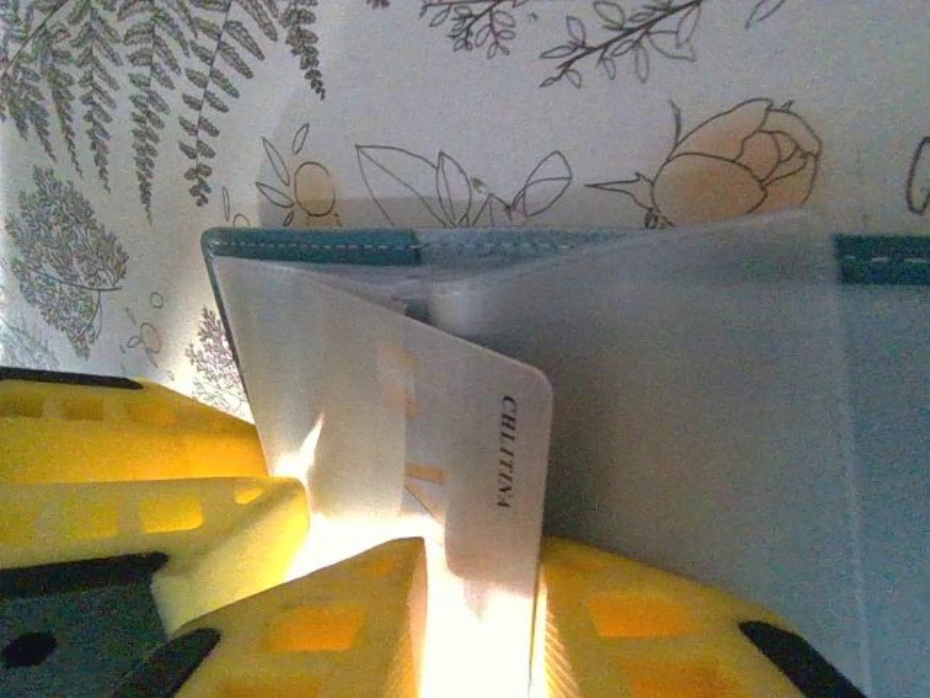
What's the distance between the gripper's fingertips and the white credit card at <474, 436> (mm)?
About 26mm

